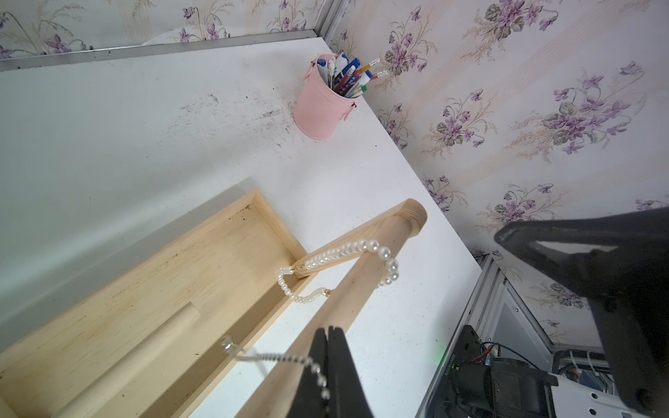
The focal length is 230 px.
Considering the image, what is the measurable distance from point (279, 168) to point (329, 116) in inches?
5.00

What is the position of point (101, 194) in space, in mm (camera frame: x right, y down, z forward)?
(-285, -14, 292)

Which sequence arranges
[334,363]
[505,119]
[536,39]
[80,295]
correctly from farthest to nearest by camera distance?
[505,119] > [536,39] > [80,295] > [334,363]

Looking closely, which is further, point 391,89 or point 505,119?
point 391,89

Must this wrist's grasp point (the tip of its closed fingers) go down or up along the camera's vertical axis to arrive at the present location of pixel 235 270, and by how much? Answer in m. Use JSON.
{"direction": "down", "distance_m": 0.035}

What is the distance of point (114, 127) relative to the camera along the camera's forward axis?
0.324 meters

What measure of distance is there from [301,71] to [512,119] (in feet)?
1.510

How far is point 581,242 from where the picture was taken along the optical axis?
4.09 inches

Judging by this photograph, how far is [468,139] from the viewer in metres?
0.553

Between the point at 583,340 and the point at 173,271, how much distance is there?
0.900 m

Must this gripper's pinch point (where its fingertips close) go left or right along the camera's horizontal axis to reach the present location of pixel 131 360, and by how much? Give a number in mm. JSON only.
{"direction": "left", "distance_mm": 129}

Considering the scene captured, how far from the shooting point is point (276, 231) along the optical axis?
367 millimetres

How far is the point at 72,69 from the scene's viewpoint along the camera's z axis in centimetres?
32.4

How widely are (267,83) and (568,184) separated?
634 mm

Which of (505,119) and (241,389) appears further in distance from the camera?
(505,119)

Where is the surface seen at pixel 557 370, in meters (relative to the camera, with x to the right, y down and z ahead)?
(0.579, 0.392, 0.596)

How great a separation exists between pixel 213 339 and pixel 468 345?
478 mm

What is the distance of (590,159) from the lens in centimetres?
43.3

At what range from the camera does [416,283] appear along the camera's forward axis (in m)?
0.482

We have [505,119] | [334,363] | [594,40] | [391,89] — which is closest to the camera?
[334,363]

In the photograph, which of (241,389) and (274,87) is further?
(274,87)

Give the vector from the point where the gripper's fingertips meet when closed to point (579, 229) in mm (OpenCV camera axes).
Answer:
(111, -41, 8)

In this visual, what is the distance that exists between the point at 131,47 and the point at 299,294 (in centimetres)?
47.6

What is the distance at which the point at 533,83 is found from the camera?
0.439 metres

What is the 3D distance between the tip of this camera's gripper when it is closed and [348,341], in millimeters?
319

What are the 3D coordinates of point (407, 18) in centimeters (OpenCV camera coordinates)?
(17.4, -39.5, 52.7)

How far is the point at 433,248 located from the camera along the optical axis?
54.1 centimetres
